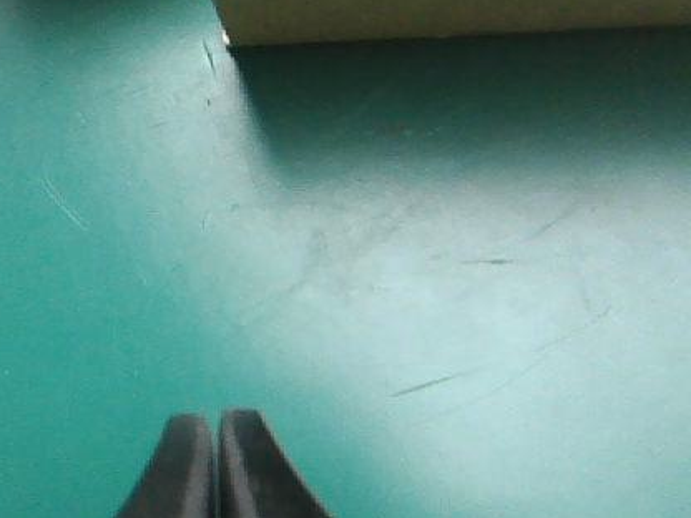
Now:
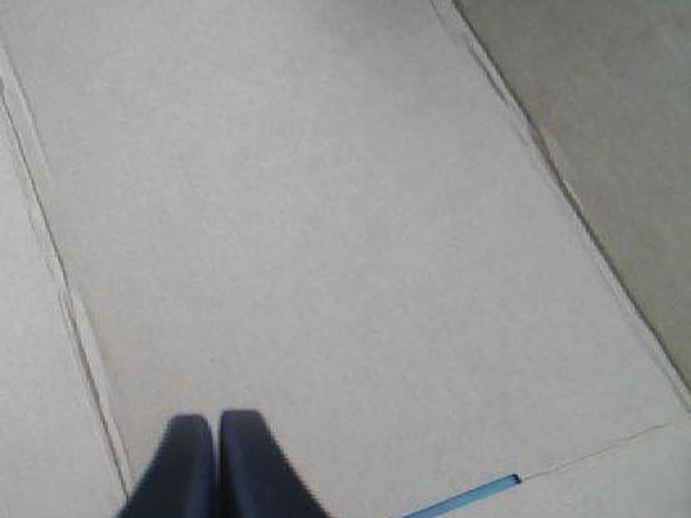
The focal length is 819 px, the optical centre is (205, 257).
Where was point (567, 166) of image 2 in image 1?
out of view
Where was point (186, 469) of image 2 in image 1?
on the gripper
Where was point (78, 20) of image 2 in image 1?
out of view
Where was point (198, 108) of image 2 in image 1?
out of view
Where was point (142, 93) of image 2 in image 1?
out of view
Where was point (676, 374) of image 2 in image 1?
out of view
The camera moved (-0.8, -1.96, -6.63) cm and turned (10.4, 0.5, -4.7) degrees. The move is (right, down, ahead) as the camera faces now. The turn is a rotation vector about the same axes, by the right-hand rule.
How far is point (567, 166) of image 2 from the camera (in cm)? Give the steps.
In image 1: out of view, so can't triangulate
Estimated depth ≈ 31.2 cm
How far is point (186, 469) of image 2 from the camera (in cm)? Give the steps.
In image 1: it moves with the camera, so can't triangulate
Estimated depth ≈ 9.7 cm
